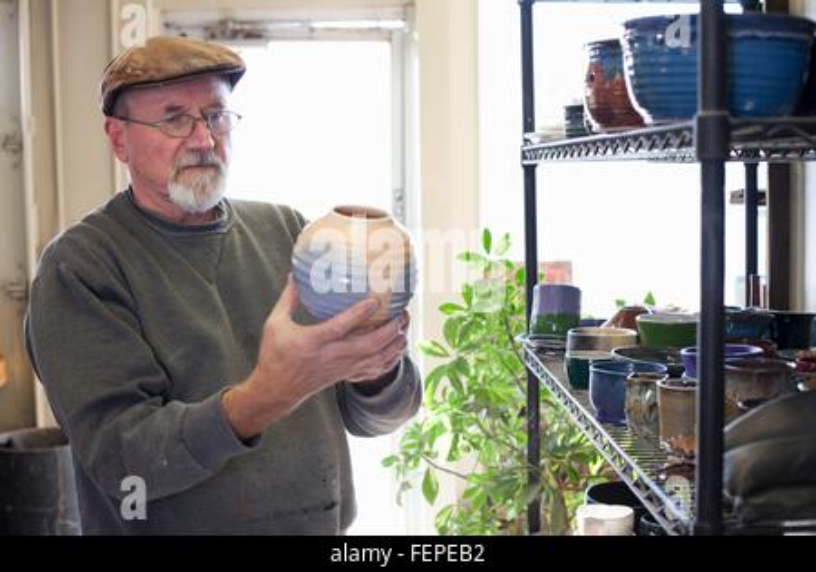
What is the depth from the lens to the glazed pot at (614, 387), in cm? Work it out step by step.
Edges: (589, 373), (664, 373)
True span across the view ≈ 8.9 cm
Span in the image = 664 − 589 = 75 px
Focal length ≈ 970 px
Depth = focal length × true span ÷ span in the image = 970 × 8.9 ÷ 75 = 115.1 cm
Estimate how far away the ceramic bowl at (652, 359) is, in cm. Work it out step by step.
Edges: (613, 357), (682, 362)
True span across the view ≈ 9.0 cm
Span in the image = √((682 − 613)² + (362 − 357)²) = 69 px
Depth = focal length × true span ÷ span in the image = 970 × 9.0 ÷ 69 = 126.5 cm
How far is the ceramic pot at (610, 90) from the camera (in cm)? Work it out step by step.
Edges: (593, 41), (620, 130)
True span across the view ≈ 10.8 cm
Span in the image = √((620 − 593)² + (130 − 41)²) = 93 px
Depth = focal length × true span ÷ span in the image = 970 × 10.8 ÷ 93 = 112.6 cm
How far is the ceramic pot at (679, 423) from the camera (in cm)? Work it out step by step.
Edges: (677, 378), (679, 455)
True span across the view ≈ 7.6 cm
Span in the image = √((679 − 677)² + (455 − 378)²) = 77 px
Depth = focal length × true span ÷ span in the image = 970 × 7.6 ÷ 77 = 95.7 cm
